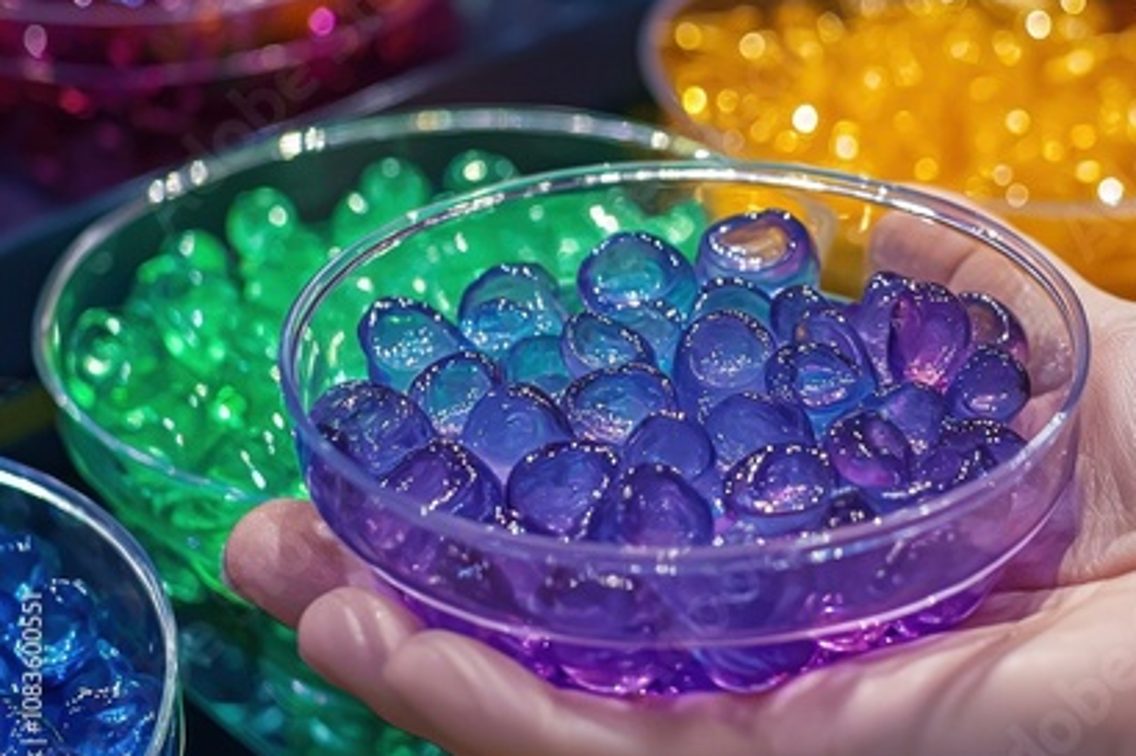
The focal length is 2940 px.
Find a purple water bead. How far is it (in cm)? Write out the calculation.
Position in the image: (760, 250)
Opposite edges: (699, 247), (815, 256)
Apparent span = √((815 − 699)² + (256 − 247)²) = 116 px
Physical span ≈ 1.8 cm
Distance from the camera = focal length × physical span ÷ apparent span = 2940 × 1.8 ÷ 116 = 45.6 cm
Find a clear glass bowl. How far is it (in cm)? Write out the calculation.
Position in the image: (716, 580)
Opposite edges: (306, 474), (1076, 430)
Apparent span = √((1076 − 306)² + (474 − 430)²) = 771 px
Physical span ≈ 10.5 cm
Distance from the camera = focal length × physical span ÷ apparent span = 2940 × 10.5 ÷ 771 = 40.0 cm
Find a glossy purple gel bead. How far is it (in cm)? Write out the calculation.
Position in the image: (372, 425)
Opposite edges: (314, 405), (428, 441)
Apparent span = √((428 − 314)² + (441 − 405)²) = 120 px
Physical span ≈ 1.7 cm
Distance from the camera = focal length × physical span ÷ apparent span = 2940 × 1.7 ÷ 120 = 41.6 cm
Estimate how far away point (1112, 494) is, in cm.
43.9
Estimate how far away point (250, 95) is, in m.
0.63
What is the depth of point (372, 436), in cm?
41.8
